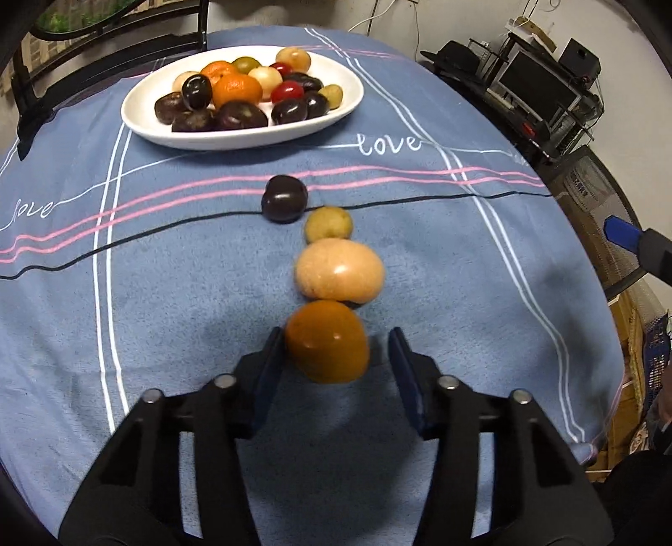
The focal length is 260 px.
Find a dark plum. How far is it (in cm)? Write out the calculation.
Location: (283, 203)
Edges: (263, 194), (307, 205)
Size in pixels = √((307 - 263)² + (205 - 194)²) = 45 px
Real size ≈ 2.8 cm
Depth = focal length · real size / size in pixels = 260 · 2.8 / 45 = 16.2 cm
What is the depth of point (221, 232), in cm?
15.0
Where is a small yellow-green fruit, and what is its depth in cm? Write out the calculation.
Location: (328, 223)
Edges: (303, 227), (352, 220)
Size in pixels = √((352 - 303)² + (227 - 220)²) = 49 px
Real size ≈ 2.9 cm
Depth = focal length · real size / size in pixels = 260 · 2.9 / 49 = 15.4 cm
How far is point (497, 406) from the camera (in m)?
0.064
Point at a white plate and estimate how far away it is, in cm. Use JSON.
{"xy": [353, 101], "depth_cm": 21.0}
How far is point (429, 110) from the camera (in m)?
0.283
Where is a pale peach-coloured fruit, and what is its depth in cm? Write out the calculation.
Location: (339, 271)
Edges: (294, 264), (384, 275)
Size in pixels = √((384 - 294)² + (275 - 264)²) = 91 px
Real size ≈ 4.5 cm
Depth = focal length · real size / size in pixels = 260 · 4.5 / 91 = 12.9 cm
